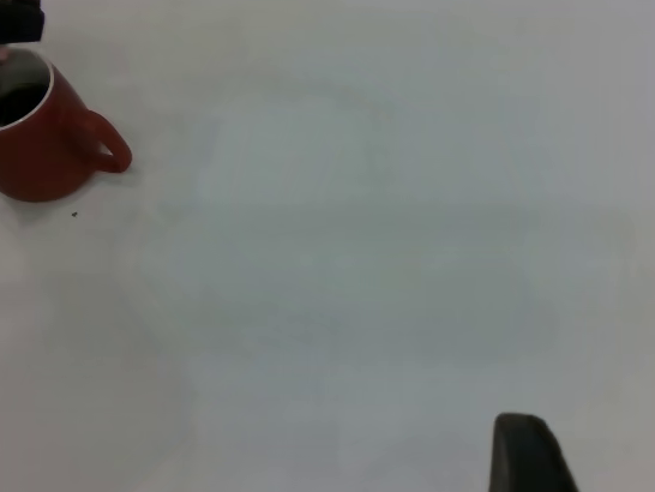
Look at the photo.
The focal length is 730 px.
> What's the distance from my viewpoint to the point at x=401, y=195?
0.592 meters or so.
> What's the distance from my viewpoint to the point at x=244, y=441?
0.490 meters or so.
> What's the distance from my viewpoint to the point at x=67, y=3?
0.730 meters or so.
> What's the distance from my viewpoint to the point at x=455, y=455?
0.478 meters or so.
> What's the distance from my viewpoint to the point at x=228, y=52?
0.686 meters or so.
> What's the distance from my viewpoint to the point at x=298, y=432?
0.491 meters or so.
